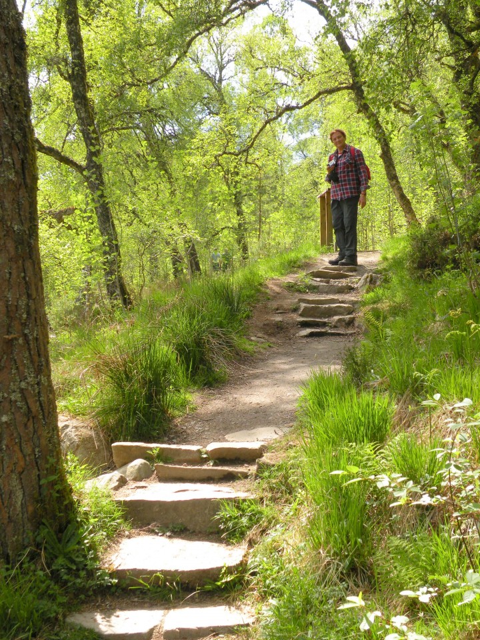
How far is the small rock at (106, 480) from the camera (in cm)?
361.1
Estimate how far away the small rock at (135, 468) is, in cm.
377.7
